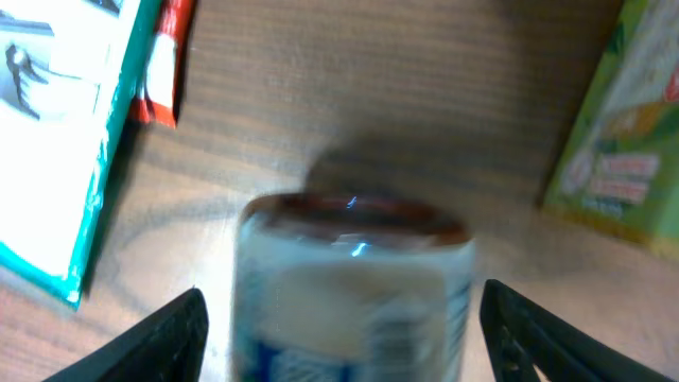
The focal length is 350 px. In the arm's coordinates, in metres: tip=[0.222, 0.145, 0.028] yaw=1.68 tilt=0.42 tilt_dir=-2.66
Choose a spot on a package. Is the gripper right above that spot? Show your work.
Package: pixel (613, 187)
Spot straight below the gripper: (353, 273)
Gap right in the picture: about 0.070 m
Gap up in the picture: about 0.036 m
Picture right, in the arm's axes = (cos(yaw), sin(yaw)) = (cos(1.68), sin(1.68)) = (-0.109, 0.994)
Picture up, in the arm's axes = (-sin(yaw), cos(yaw)) = (-0.994, -0.109)
Move = gap right * picture right + gap up * picture up = 0.070 * (-0.109, 0.994) + 0.036 * (-0.994, -0.109) = (-0.043, 0.066) m
Goal = tip + move = (0.222, 0.145) + (-0.043, 0.066) = (0.179, 0.211) m
Distance to move = sqrt((-0.043)^2 + 0.066^2) = 0.079 m
Lined up (within 0.02 m)? 0.079 >= 0.02, so no
